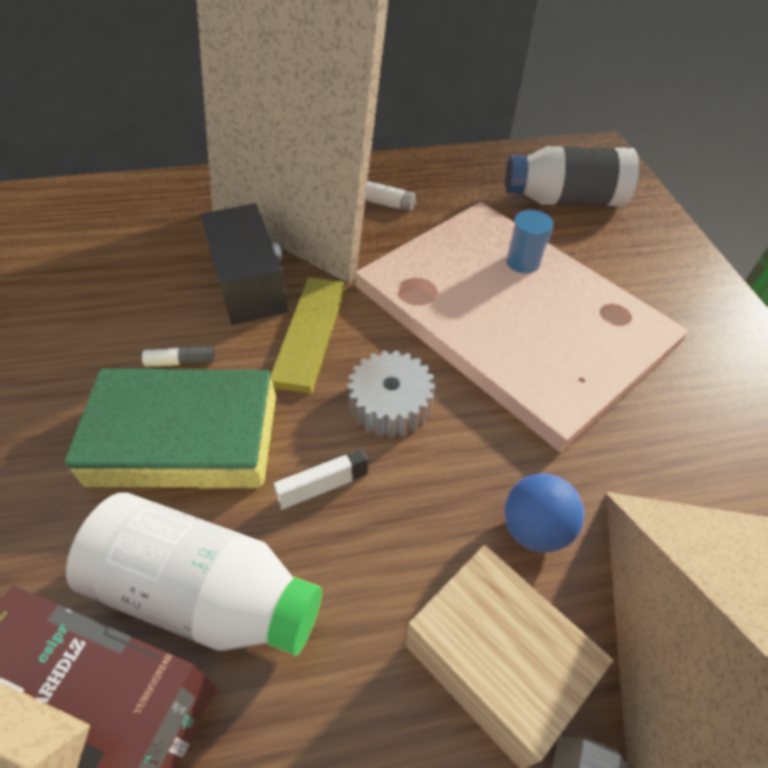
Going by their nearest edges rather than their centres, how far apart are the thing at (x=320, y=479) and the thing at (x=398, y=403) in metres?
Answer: 0.022
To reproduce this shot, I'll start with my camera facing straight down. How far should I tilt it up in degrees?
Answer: 38
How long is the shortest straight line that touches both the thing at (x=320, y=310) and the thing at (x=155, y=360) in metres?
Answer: 0.042
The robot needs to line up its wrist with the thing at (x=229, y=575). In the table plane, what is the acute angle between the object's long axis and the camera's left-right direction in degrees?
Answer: 20
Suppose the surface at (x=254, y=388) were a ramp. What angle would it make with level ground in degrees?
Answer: 0
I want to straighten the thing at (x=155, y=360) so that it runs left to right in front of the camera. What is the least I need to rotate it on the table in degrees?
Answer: 6
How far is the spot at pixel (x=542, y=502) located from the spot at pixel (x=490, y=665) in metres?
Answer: 0.080
